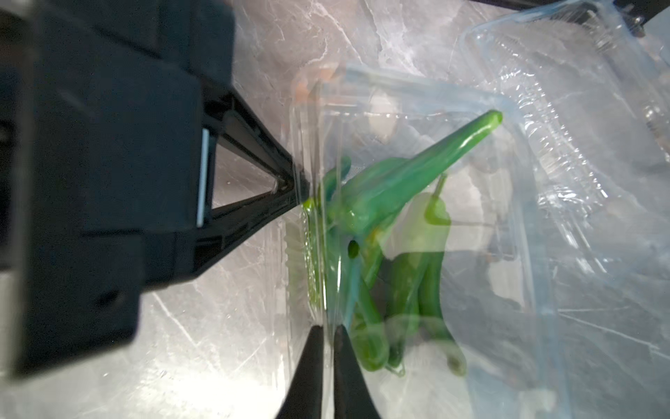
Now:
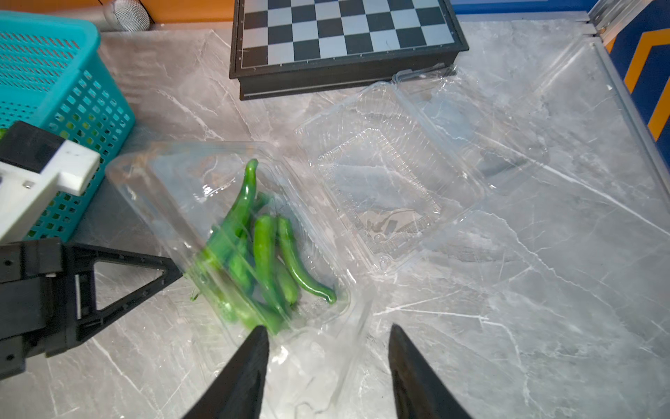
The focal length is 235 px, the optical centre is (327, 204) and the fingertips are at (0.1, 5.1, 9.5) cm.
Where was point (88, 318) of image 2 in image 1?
[206, 229]
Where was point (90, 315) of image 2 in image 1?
[208, 225]
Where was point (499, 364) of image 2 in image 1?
out of view
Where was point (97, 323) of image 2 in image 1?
[214, 244]
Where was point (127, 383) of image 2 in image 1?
[177, 330]
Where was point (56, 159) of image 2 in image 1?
out of view
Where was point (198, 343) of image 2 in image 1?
[288, 297]
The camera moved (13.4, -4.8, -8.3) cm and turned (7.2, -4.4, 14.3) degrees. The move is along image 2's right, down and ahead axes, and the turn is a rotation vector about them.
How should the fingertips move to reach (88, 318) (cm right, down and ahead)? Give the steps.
Same point in image 1: (206, 229)
Lens distortion: small
With the camera's turn undone = (206, 229) rotated by (-7.2, 4.4, -14.3) degrees = (238, 285)
Parallax in x = 238 - 88 = 150 px
Pixels from centre = 238 - 327 = -89 px
Depth = (focal length * move right - pixels from centre * move ahead) / parallax = (235 * 13.4 - (-89) * (-8.3)) / 150 = (3149 - 738.7) / 150 = 2410.3 / 150 = 16.1 cm
Right of the camera ≈ -16.5 cm
Down from the camera ≈ 7.3 cm
From the fingertips = (right, down, depth) - fingertips = (-16.5, 7.3, 16.1) - (0.1, 5.1, 9.5) = (-16.6, 2.2, 6.6) cm
Would closing now pinch that exact spot? no
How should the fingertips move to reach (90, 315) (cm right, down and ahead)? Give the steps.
Same point in image 1: (208, 225)
Lens distortion: small
With the camera's turn undone = (208, 225) rotated by (-7.2, 4.4, -14.3) degrees = (239, 280)
Parallax in x = 239 - 90 = 149 px
Pixels from centre = 239 - 327 = -88 px
Depth = (focal length * move right - pixels from centre * move ahead) / parallax = (235 * 13.4 - (-88) * (-8.3)) / 149 = (3149 - 730.4) / 149 = 2418.6 / 149 = 16.2 cm
Right of the camera ≈ -16.4 cm
Down from the camera ≈ 7.2 cm
From the fingertips = (right, down, depth) - fingertips = (-16.4, 7.2, 16.2) - (0.1, 5.1, 9.5) = (-16.5, 2.1, 6.7) cm
Would closing now pinch that exact spot? no
